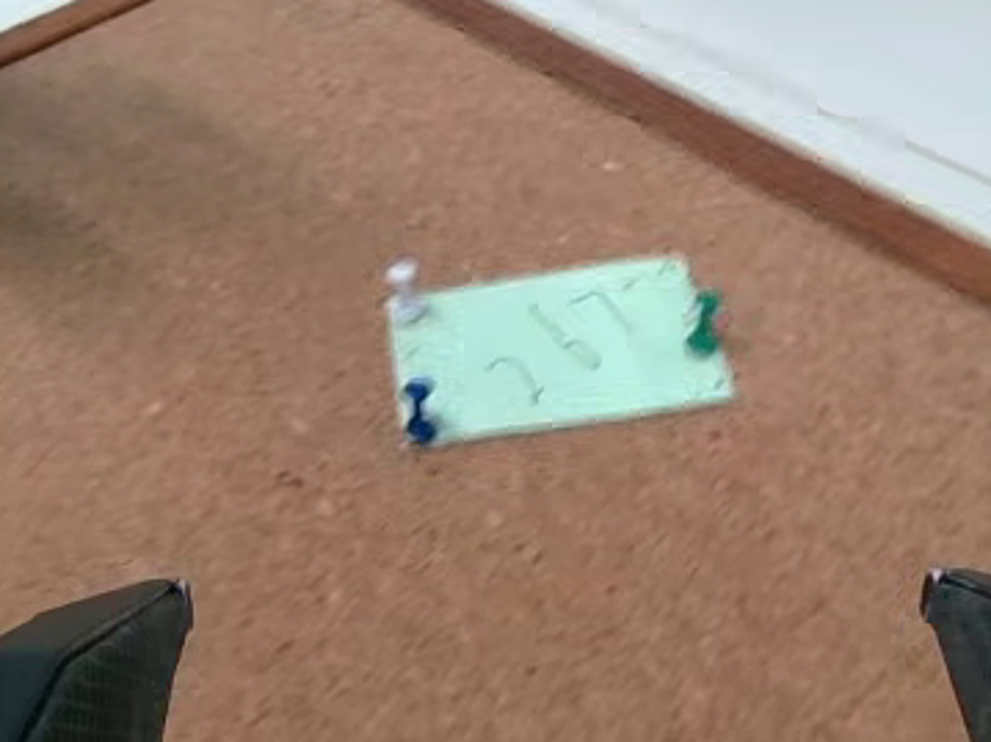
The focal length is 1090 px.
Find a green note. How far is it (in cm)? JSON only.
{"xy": [578, 346], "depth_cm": 25.3}
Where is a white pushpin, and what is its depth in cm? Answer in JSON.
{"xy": [404, 304], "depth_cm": 26.4}
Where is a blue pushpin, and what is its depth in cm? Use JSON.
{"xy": [418, 390], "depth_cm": 24.4}
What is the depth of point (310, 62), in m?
0.343
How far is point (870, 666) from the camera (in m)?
0.198
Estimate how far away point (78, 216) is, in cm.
30.0
